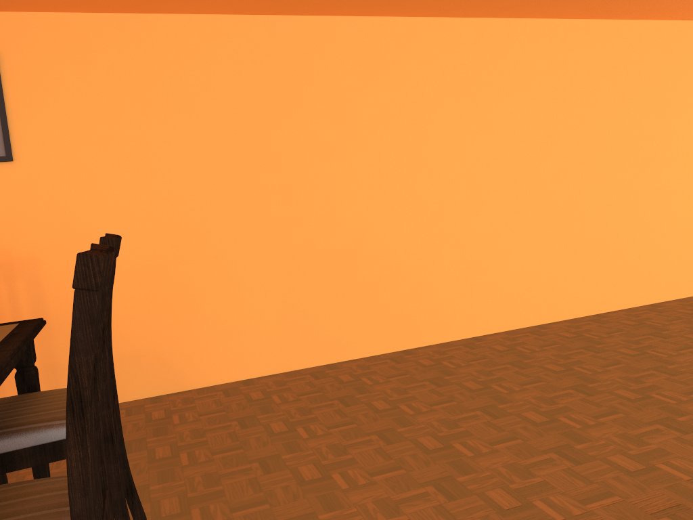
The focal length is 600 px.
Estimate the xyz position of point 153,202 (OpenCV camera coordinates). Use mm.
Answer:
(-873, -261, 2712)

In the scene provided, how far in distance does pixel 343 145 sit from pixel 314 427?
1.42 m

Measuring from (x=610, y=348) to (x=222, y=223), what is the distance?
194cm

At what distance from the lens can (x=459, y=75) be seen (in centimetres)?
318

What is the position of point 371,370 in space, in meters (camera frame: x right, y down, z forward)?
(0.12, 0.53, 2.88)

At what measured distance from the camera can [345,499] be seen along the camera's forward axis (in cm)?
168

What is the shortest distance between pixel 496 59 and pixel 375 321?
1.56 metres

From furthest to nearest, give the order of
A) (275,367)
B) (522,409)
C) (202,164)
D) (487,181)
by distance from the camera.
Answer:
1. (487,181)
2. (275,367)
3. (202,164)
4. (522,409)

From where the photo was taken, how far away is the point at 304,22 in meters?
2.88

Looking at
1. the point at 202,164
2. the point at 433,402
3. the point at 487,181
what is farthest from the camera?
the point at 487,181

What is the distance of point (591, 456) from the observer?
1807mm

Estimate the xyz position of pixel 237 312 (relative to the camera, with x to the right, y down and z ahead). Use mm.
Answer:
(-524, 251, 2876)

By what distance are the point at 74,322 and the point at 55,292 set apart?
2.05 metres

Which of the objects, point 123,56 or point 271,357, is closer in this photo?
point 123,56

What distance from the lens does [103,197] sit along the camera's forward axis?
8.67ft

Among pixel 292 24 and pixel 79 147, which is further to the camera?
pixel 292 24

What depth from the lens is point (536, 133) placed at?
3.37 meters

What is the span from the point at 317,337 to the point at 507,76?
1.75m

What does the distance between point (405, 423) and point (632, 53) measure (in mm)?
2711

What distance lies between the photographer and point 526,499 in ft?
5.23

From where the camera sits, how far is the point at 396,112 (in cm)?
308

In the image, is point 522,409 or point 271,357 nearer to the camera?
point 522,409

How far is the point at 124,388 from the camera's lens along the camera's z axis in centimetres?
273
